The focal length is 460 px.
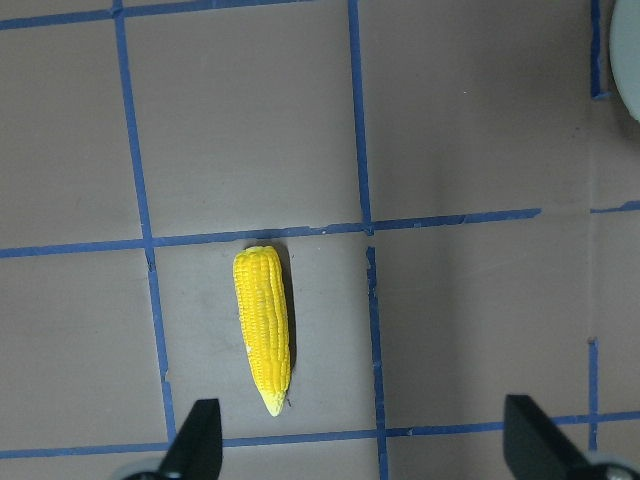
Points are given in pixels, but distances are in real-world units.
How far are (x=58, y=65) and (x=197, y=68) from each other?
146 mm

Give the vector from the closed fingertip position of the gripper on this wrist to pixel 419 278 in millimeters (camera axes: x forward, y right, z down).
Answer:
(350, 94, -17)

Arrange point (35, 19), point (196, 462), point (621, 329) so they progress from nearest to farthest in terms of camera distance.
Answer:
1. point (196, 462)
2. point (35, 19)
3. point (621, 329)

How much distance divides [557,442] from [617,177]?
0.471m

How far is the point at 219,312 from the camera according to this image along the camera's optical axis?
52.0 centimetres

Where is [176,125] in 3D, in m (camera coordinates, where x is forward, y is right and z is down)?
(0.491, -0.155, -0.123)

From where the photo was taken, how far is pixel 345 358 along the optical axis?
1.721ft

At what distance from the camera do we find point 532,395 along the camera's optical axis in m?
0.527

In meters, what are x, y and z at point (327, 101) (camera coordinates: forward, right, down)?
(0.486, 0.005, -0.147)

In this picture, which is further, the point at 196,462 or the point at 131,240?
the point at 131,240

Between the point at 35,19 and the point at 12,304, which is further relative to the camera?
the point at 12,304

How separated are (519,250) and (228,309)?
32.6 centimetres

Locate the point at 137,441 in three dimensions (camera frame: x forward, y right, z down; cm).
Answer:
(54.1, -21.6, 23.4)

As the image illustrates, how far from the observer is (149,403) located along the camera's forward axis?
21.06 inches

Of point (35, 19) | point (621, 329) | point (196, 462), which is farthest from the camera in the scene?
point (621, 329)

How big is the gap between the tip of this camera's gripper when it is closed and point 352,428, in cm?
40.8

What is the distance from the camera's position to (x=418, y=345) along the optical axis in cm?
52.0

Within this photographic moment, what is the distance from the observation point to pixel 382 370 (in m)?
0.525

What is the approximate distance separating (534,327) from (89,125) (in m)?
0.531

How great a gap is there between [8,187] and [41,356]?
19.3cm

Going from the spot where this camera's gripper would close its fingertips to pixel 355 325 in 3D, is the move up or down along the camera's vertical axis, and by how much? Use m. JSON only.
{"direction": "down", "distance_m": 0.036}

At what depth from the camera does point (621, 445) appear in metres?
0.533

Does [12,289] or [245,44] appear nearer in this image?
[245,44]

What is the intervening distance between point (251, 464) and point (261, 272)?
0.241 metres

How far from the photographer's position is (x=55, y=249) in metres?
0.511

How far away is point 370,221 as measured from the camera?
502mm

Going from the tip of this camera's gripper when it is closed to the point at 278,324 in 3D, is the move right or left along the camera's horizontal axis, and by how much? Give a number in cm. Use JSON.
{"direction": "left", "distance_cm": 5.9}
